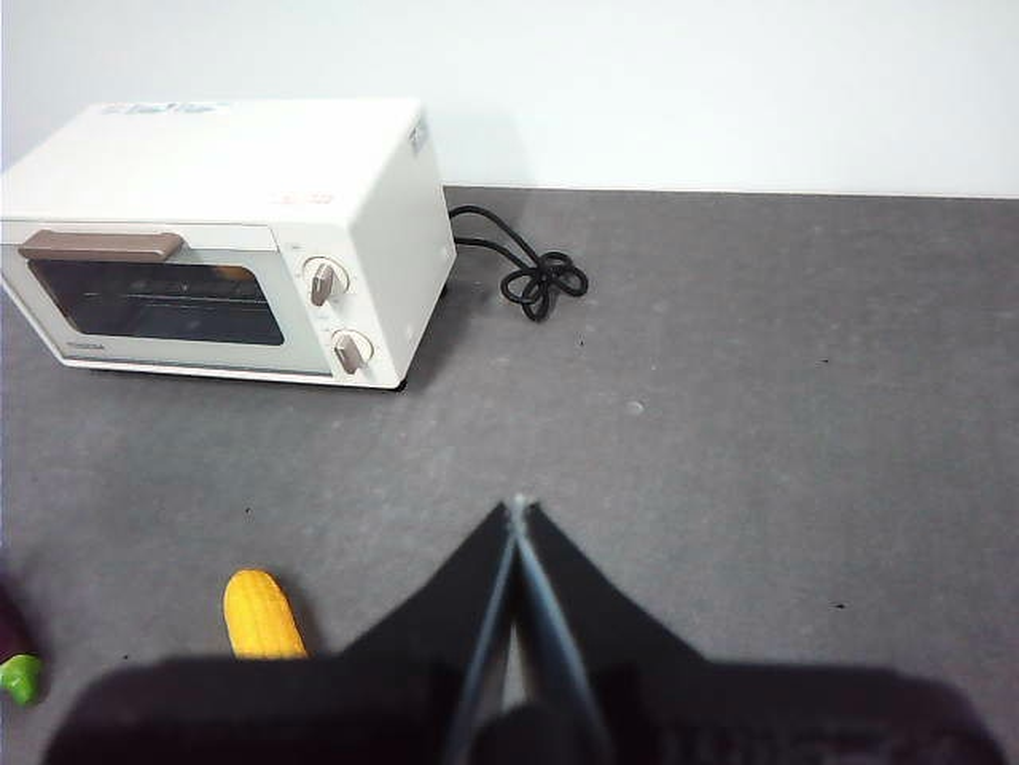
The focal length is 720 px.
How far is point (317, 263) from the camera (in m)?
0.568
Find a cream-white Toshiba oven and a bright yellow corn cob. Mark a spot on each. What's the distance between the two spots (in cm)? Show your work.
Cream-white Toshiba oven: at (241, 239), depth ≈ 56.5 cm
Bright yellow corn cob: at (263, 612), depth ≈ 50.3 cm
Difference in the image plane ≈ 27.5 cm
Depth difference = 56.5 - 50.3 = 6.2 cm
Straight-line distance = sqrt(difference in the image plane^2 + depth difference^2) = sqrt(27.5^2 + 6.2^2) = 28.2 cm
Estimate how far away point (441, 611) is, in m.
0.088
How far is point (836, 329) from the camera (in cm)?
69.9
